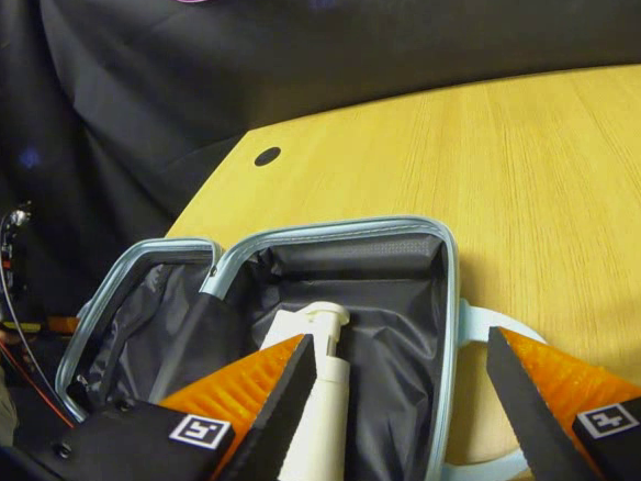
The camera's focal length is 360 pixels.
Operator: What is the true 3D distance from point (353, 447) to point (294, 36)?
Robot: Around 63.2 cm.
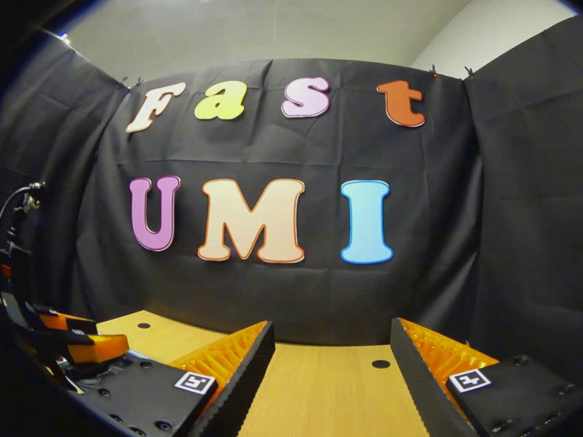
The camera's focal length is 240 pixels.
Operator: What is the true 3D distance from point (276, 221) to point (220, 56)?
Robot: Around 245.0 cm.
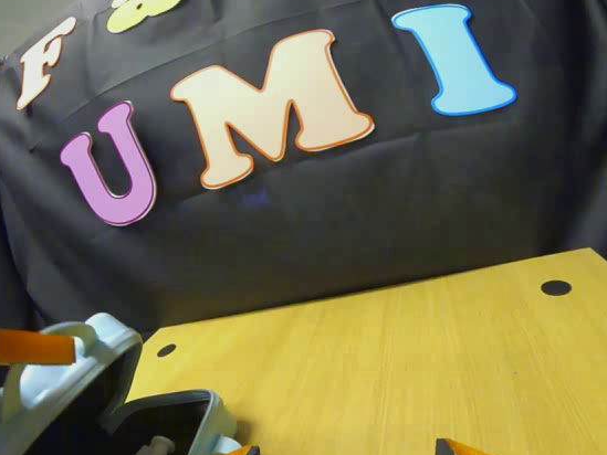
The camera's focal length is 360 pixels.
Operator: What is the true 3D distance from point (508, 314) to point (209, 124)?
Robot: Around 69.9 cm.
